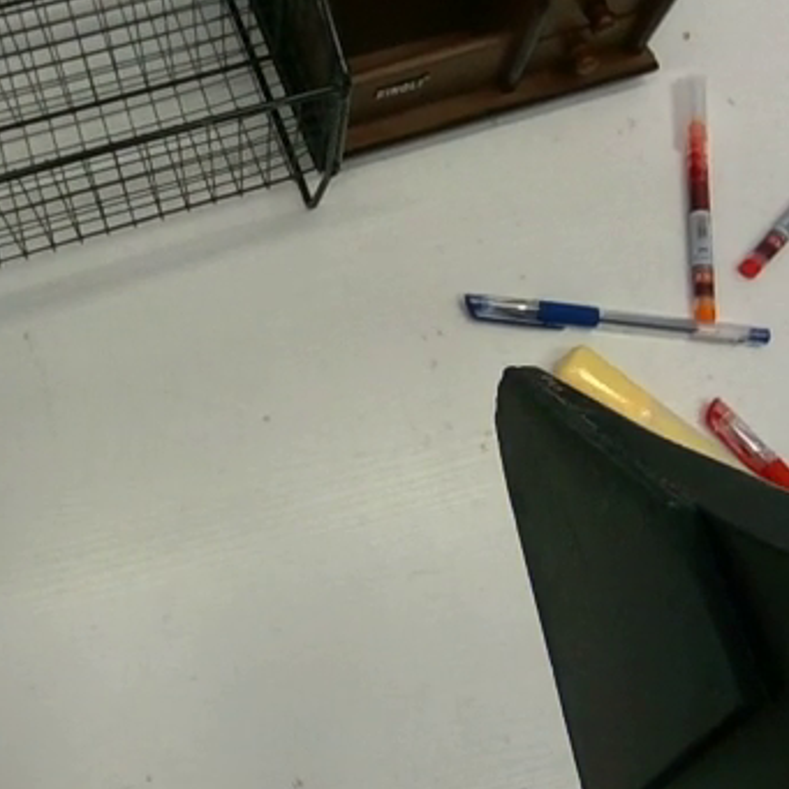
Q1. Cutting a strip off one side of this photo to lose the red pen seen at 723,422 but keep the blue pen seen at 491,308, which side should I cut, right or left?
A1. right

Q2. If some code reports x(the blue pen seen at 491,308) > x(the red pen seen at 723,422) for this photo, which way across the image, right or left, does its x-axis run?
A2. left

